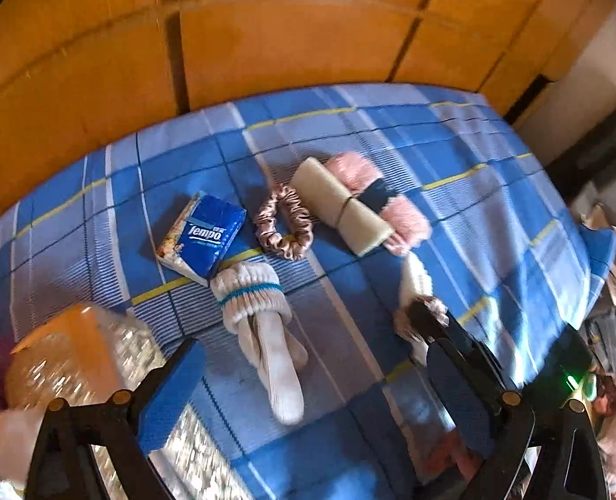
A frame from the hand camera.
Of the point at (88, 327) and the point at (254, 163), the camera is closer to the point at (88, 327).
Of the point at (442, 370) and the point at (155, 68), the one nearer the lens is the point at (442, 370).
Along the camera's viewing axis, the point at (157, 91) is 26.3cm out.
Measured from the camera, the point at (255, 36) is 26.2cm away.
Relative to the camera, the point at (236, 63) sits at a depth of 29.0cm.
